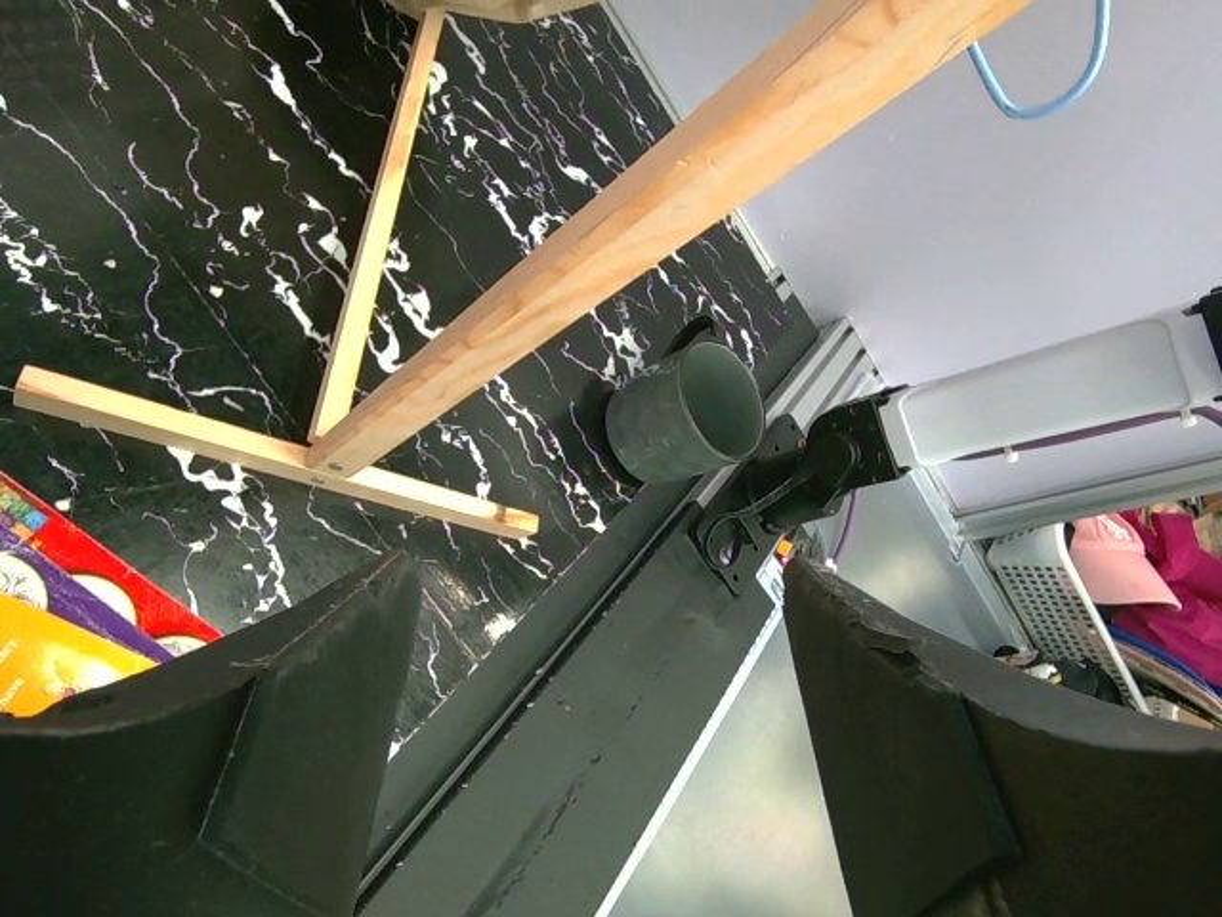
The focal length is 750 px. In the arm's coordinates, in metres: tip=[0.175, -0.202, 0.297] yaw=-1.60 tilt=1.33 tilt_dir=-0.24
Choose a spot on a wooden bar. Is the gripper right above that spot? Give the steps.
Wooden bar: pixel (62, 396)
Spot straight below the gripper: (226, 676)
Error right in the picture ~ -0.094 m
Error up in the picture ~ 0.110 m
Picture right, in the arm's axes = (cos(yaw), sin(yaw)) = (cos(-1.60), sin(-1.60)) = (-0.029, -1.000)
Picture up, in the arm's axes = (-sin(yaw), cos(yaw)) = (1.000, -0.029)
Move = error right * picture right + error up * picture up = -0.094 * (-0.029, -1.000) + 0.110 * (1.000, -0.029) = (0.113, 0.091) m
New position = tip + move = (0.175, -0.202) + (0.113, 0.091) = (0.288, -0.111) m
Distance to move = sqrt(0.113**2 + 0.091**2) = 0.145 m
Lined up (within 0.02 m)? 0.145 >= 0.02, so no
